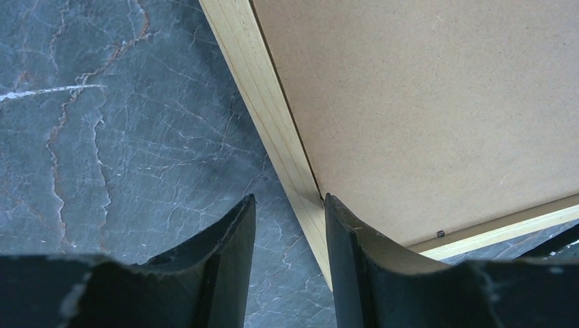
The wooden strip near (552,214): how far in front of the fingers, along the direction the hand points? Answer: 1.2 cm from the fingertips.
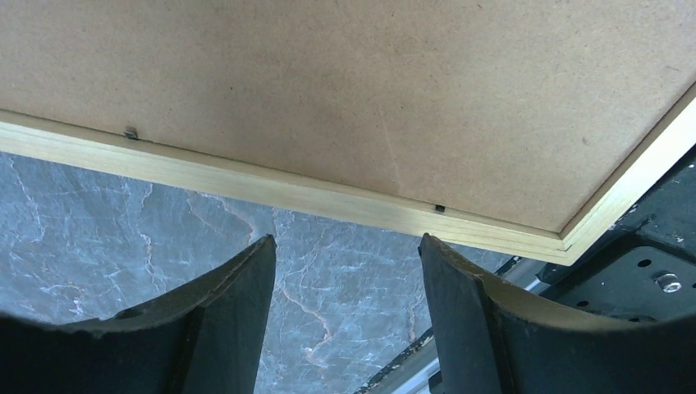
The wooden strip near (47,139): how far in front of the fingers, along the direction the hand points? Answer: 2.6 cm from the fingertips.
